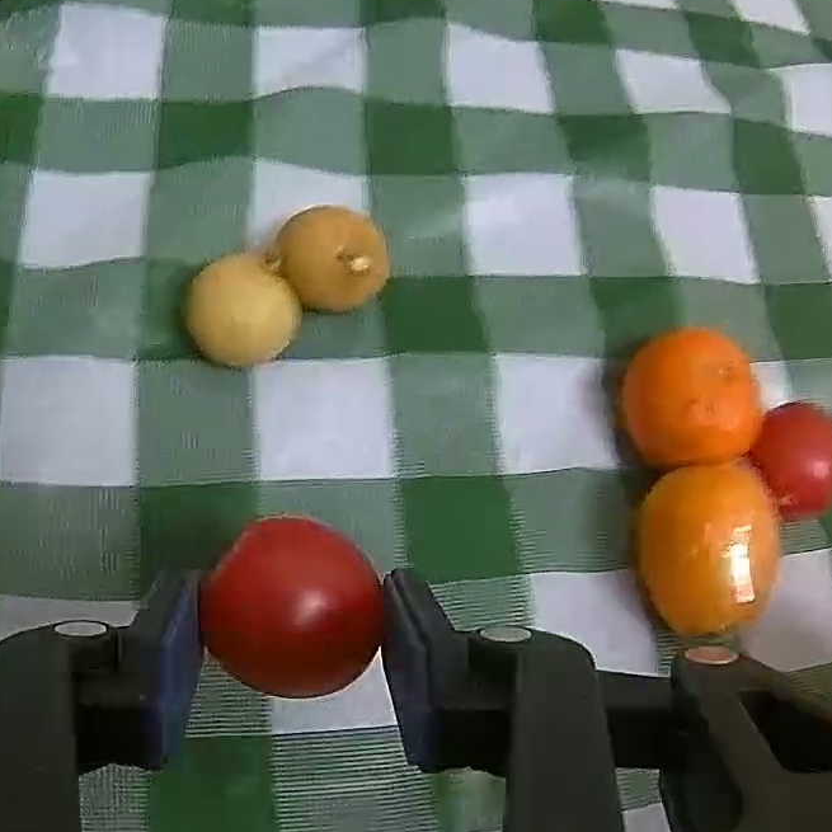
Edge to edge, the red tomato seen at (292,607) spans 1.1 inches.
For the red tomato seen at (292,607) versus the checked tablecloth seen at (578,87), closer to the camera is the red tomato.
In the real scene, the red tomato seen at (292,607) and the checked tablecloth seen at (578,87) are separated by 8.3 inches, point to point.
